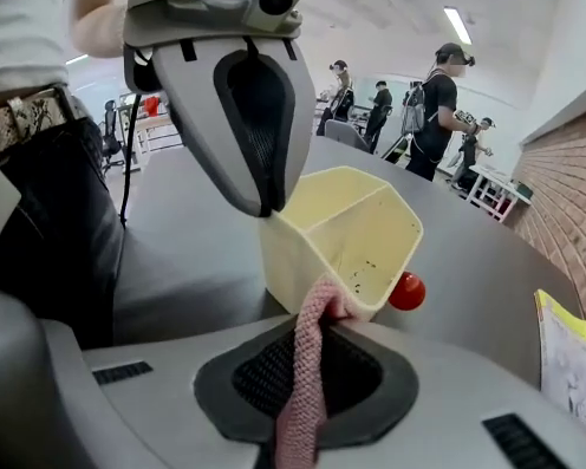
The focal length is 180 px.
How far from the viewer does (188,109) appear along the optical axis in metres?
0.062

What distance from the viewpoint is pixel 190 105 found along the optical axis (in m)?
0.063

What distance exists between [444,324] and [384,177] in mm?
435

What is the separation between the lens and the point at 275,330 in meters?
0.081

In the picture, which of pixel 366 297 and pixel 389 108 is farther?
pixel 389 108

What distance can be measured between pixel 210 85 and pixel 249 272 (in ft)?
0.570

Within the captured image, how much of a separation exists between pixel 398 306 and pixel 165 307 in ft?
0.770

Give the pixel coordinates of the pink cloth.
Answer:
[306, 391]

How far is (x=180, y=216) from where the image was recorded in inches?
10.43

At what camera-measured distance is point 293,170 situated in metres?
0.098

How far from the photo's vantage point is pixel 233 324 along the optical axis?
15.2 centimetres

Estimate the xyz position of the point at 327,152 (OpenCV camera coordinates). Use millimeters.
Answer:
(127, -306, 616)

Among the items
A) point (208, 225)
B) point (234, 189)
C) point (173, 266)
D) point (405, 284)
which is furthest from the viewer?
point (208, 225)

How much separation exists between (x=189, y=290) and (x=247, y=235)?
0.333 feet

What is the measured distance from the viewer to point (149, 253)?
20.4cm

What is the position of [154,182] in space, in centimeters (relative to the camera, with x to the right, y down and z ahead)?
(-32.7, -11.6, 35.4)

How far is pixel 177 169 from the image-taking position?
1.353 ft

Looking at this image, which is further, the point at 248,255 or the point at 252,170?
the point at 248,255
